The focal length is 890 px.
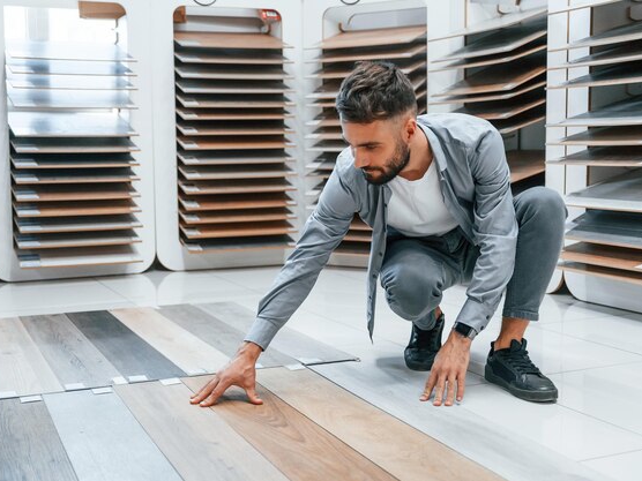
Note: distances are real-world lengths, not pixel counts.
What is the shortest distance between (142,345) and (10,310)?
0.90m

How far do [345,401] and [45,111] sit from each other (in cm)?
258

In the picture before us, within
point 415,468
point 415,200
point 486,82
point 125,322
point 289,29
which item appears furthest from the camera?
point 289,29

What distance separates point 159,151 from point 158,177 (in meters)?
0.12

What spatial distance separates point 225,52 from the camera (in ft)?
13.9

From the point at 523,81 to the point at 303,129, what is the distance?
1.27 meters

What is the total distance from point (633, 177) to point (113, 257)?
7.35ft

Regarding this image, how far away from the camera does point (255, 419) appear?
6.33 ft

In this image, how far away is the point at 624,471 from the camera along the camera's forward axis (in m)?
1.64

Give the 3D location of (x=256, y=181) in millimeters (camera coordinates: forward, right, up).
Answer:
(4340, -311, 286)

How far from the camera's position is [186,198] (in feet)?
13.8

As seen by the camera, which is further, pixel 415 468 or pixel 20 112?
pixel 20 112

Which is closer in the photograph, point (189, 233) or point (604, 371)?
point (604, 371)

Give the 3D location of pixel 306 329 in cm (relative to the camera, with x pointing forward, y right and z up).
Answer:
(293, -5, -29)

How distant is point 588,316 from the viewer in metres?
3.07

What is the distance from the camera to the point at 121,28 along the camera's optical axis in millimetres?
4137

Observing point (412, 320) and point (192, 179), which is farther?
point (192, 179)

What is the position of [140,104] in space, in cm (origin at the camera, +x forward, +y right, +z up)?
(408, -83, 62)

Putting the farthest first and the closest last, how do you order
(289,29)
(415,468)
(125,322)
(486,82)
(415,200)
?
(289,29) → (486,82) → (125,322) → (415,200) → (415,468)

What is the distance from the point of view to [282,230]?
14.1ft

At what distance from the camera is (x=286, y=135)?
4.37 m

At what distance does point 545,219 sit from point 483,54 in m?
1.45

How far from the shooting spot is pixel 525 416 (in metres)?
1.98
